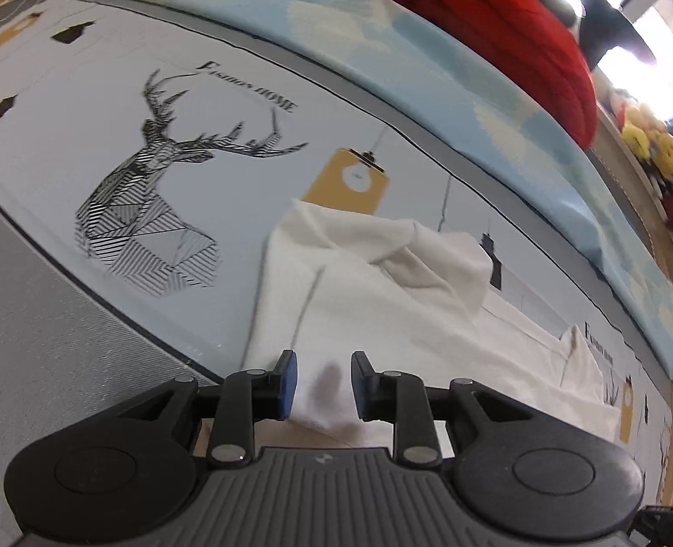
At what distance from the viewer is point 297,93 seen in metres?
0.323

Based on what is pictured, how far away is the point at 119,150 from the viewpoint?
0.216 meters

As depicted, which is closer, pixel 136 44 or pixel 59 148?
pixel 59 148

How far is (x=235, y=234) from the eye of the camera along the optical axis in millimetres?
231

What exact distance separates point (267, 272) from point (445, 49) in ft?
1.605

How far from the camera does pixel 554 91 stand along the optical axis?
427 millimetres

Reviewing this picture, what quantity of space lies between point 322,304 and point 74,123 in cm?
28.0

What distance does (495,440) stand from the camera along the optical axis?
6.1 cm

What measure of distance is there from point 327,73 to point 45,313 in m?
0.393

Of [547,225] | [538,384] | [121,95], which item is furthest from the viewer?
[547,225]

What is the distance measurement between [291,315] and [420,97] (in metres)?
0.353

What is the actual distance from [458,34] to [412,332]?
1.726 ft

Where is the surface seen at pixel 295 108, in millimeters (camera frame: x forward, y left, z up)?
(311, 42, 172)

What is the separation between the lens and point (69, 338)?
0.154 m

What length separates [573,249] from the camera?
45.0 cm

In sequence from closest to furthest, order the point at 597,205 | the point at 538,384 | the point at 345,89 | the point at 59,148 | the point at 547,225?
the point at 59,148 → the point at 538,384 → the point at 345,89 → the point at 547,225 → the point at 597,205

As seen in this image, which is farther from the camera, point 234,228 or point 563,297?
point 563,297

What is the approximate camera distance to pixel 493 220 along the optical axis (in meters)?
0.372

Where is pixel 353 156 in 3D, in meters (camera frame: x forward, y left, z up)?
(0.313, -0.017, 0.116)

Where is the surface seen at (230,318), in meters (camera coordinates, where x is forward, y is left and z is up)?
(0.206, 0.068, -0.029)

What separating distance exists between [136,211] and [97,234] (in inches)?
1.36

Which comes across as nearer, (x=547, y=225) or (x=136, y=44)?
(x=136, y=44)

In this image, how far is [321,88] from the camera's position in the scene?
344 mm
